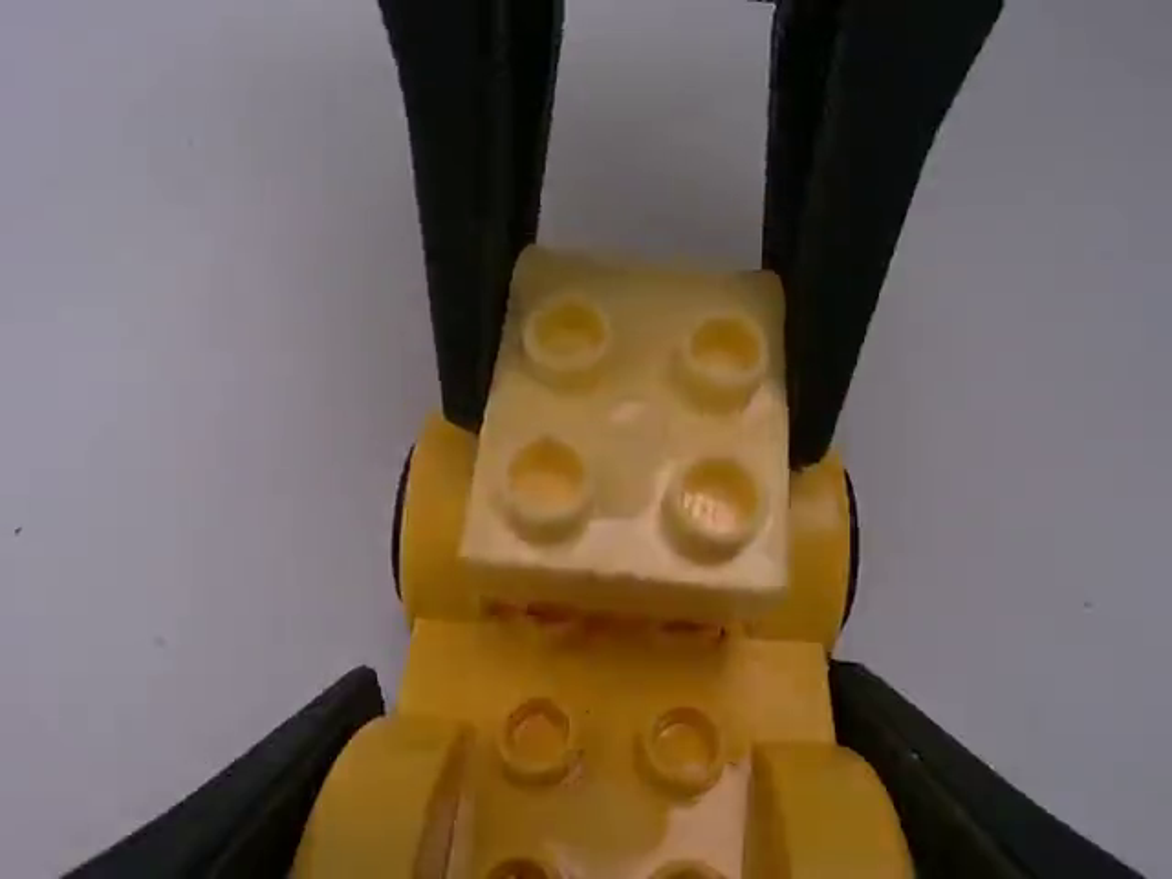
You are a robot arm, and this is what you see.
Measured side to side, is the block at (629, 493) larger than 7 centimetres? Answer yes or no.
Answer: No
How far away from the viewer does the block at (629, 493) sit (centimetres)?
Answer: 7.2 centimetres
